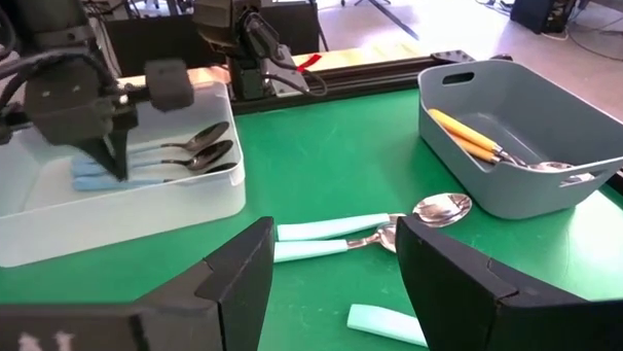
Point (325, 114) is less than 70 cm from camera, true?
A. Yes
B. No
A
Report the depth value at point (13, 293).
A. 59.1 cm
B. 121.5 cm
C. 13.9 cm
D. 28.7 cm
D
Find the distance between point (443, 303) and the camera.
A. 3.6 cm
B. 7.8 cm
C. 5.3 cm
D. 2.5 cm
B
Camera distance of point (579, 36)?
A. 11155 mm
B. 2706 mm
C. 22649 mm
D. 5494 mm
B
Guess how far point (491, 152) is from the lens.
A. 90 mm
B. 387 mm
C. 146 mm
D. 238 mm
B
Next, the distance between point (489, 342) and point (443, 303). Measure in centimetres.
1.6 cm
